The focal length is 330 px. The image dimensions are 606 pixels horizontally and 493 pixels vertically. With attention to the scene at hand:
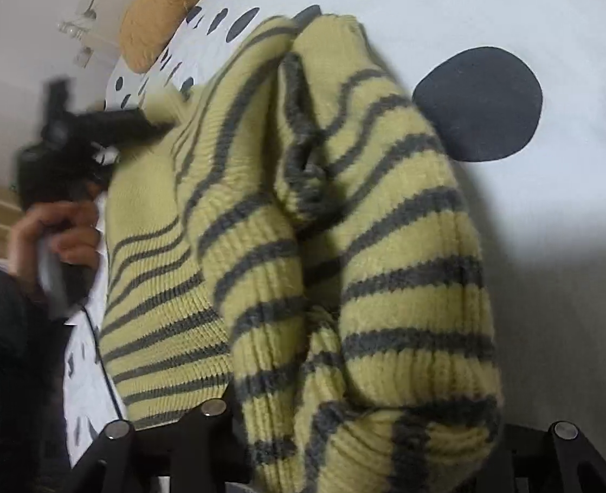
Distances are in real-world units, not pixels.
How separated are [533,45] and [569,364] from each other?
15.3 cm

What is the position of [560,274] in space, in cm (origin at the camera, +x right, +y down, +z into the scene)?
(9.3, 1.0, 9.4)

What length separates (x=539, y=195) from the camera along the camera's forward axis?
10.6cm

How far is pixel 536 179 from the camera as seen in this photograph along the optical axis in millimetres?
107

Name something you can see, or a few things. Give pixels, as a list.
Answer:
- striped sweater [363,294]

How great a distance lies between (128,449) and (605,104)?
0.679 feet

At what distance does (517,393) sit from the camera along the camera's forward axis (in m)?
0.094

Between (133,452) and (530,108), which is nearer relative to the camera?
(133,452)

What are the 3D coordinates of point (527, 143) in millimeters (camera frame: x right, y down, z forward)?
(94, -46, 113)

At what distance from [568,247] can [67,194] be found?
351 millimetres

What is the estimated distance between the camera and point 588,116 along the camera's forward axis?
0.094 m

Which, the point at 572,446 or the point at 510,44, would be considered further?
the point at 510,44

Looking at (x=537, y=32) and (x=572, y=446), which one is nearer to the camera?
(x=572, y=446)

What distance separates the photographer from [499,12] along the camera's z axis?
0.133m

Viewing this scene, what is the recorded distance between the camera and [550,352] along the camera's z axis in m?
0.090

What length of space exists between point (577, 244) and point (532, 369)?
5.0 cm

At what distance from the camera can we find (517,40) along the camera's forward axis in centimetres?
12.3

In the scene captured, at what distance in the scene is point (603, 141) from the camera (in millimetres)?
89
